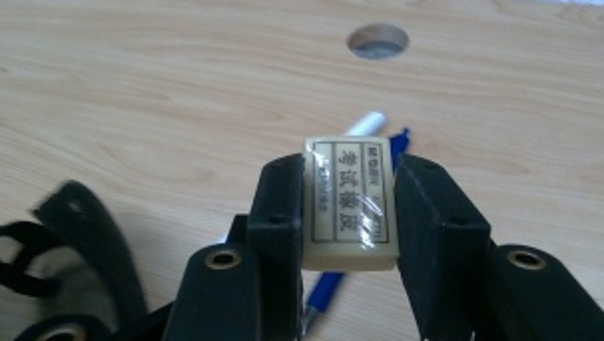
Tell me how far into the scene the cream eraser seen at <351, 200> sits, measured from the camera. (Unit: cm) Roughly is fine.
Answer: Maybe 10 cm.
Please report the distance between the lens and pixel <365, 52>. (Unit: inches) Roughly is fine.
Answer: 14 in from the camera.
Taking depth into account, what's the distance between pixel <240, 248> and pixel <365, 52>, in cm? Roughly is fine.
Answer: It's about 31 cm.
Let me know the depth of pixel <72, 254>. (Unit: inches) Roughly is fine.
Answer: The camera is 10 in from pixel <72, 254>.
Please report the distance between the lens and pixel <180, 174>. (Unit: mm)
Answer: I'd estimate 291 mm.
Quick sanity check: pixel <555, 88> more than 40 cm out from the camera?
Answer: no
